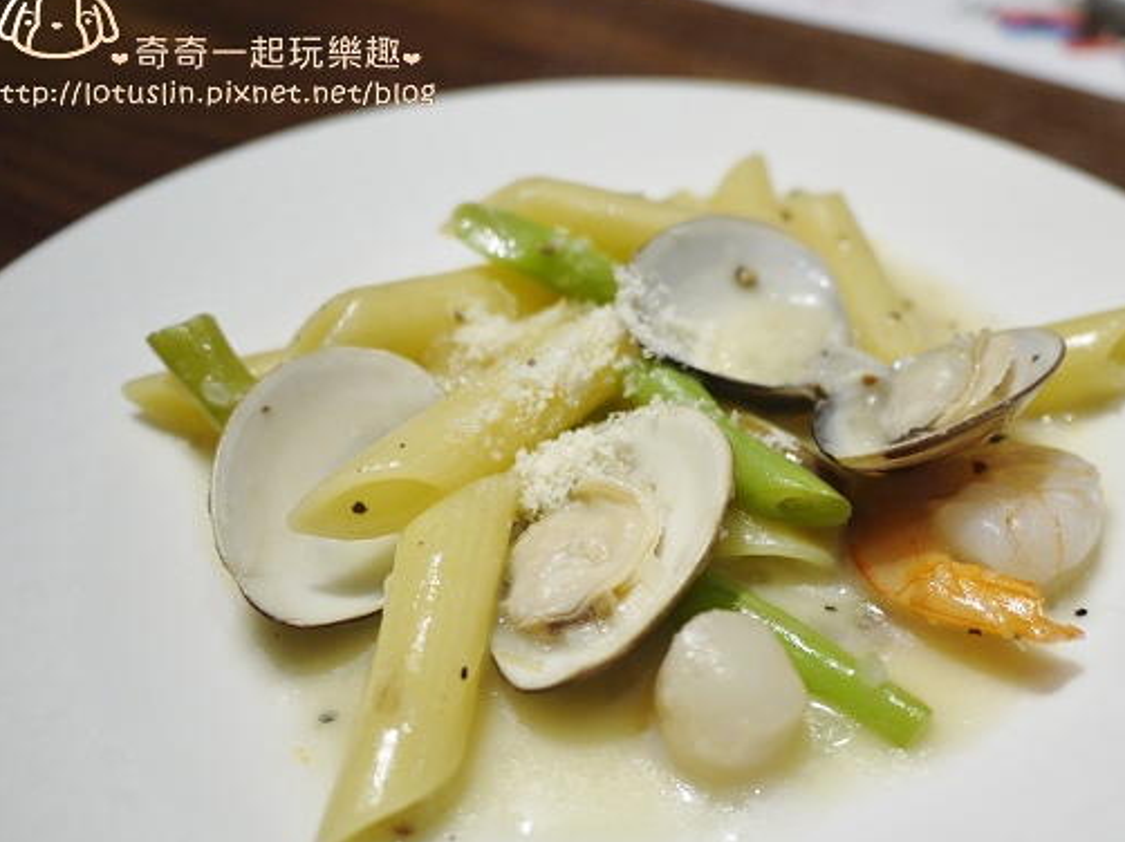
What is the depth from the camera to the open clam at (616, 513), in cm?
17.0
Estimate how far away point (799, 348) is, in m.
0.186
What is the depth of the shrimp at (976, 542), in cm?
18.0
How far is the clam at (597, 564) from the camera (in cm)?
17.0
